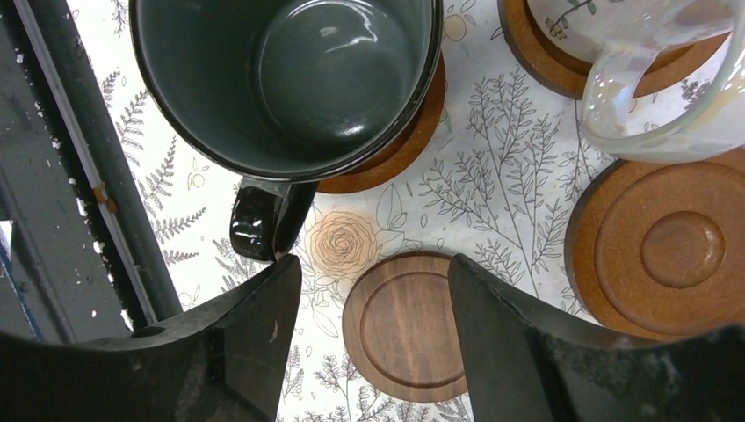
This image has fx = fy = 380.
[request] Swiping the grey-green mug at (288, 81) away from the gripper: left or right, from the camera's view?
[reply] Left
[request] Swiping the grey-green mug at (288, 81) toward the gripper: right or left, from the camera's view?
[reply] Right
